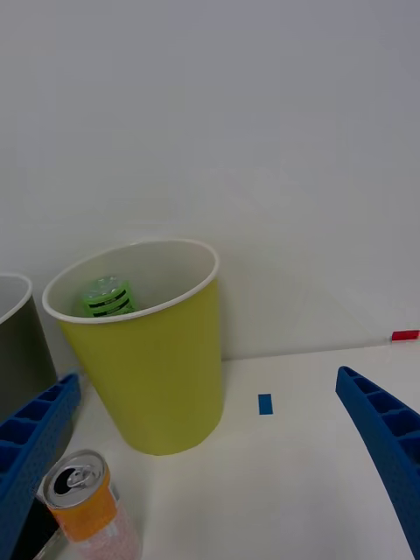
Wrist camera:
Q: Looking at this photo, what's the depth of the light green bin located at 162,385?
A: Close to 0.378 metres.
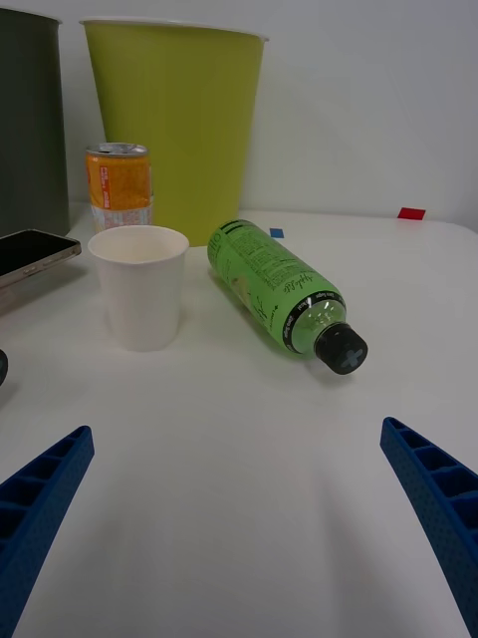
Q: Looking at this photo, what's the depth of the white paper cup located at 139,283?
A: Close to 0.268 metres.
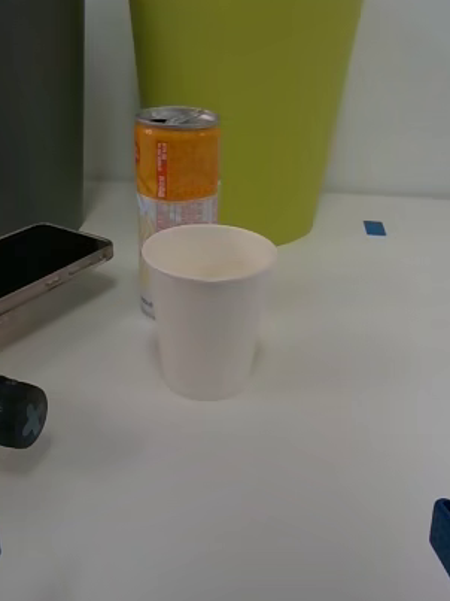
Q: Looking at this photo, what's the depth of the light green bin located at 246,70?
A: Close to 0.446 metres.
